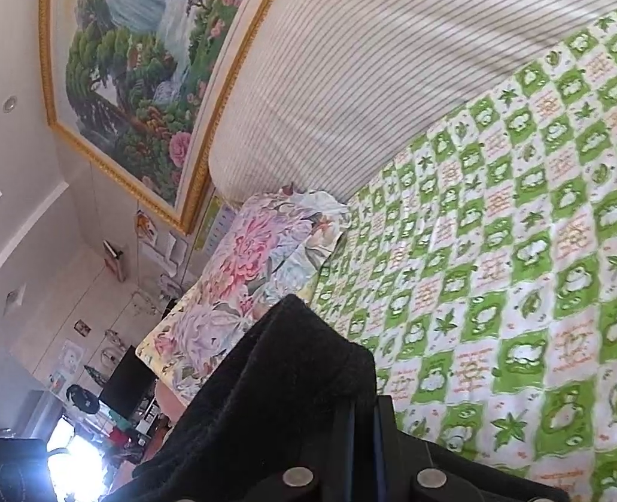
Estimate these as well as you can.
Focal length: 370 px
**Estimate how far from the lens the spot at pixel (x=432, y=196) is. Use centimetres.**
46.6 cm

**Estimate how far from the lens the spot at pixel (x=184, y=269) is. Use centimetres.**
212.5 cm

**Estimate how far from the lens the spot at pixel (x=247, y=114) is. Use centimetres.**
69.5 cm

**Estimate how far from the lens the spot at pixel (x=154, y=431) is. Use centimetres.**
243.4 cm

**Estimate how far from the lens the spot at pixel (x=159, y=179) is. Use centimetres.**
148.5 cm

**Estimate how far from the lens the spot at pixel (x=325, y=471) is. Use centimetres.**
7.6 cm

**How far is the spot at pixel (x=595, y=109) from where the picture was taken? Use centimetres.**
25.7 cm

